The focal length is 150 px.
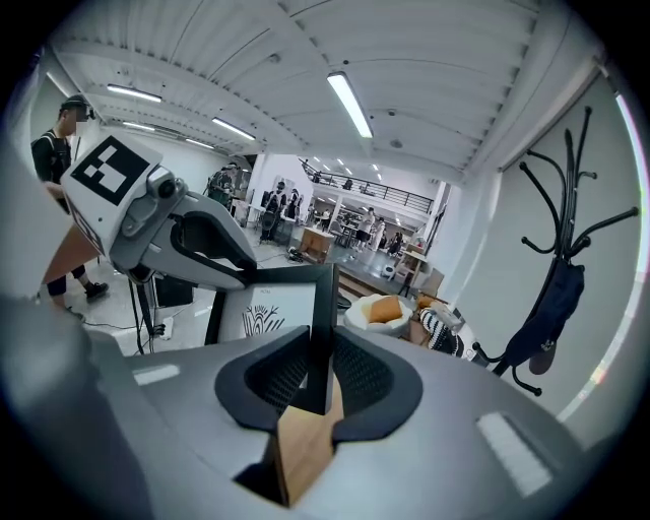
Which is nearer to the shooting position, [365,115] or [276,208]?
[365,115]

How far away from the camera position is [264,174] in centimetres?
492.5

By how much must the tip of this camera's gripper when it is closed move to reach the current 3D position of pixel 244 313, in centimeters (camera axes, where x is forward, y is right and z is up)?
(3.2, -7.2, -0.5)

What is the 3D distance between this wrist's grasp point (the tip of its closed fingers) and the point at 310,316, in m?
0.009

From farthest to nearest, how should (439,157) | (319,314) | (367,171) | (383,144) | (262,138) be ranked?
(367,171)
(262,138)
(383,144)
(439,157)
(319,314)

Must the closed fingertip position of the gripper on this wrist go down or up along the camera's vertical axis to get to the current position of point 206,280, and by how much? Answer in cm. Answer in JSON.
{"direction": "up", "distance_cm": 2.9}

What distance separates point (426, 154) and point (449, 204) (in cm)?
151.6

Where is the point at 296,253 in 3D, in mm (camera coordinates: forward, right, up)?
(3669, -654, 43)

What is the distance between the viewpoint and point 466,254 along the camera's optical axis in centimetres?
152.9

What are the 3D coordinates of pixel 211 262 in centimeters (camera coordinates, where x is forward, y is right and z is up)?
(13.1, -10.8, -0.7)

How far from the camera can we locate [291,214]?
5440mm

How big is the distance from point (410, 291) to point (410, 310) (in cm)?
64.8

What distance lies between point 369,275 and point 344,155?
9.655ft

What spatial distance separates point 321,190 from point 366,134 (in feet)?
12.097

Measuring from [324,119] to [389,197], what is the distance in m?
3.899

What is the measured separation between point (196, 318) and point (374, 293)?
2856 millimetres

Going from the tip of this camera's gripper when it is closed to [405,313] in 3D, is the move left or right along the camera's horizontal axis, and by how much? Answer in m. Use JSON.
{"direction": "right", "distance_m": 1.005}

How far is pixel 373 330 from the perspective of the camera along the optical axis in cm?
160.6

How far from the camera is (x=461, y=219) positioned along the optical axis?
6.425ft

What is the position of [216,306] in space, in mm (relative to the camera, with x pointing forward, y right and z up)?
(153, -123, -59)

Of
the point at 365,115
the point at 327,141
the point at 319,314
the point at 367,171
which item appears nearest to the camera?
the point at 319,314

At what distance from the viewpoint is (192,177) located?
15.075 ft

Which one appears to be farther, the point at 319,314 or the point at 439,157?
the point at 439,157

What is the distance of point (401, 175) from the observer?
16.366 feet

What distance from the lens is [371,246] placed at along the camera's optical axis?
18.846ft

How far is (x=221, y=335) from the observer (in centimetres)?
13.9

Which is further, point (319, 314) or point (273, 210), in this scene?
point (273, 210)
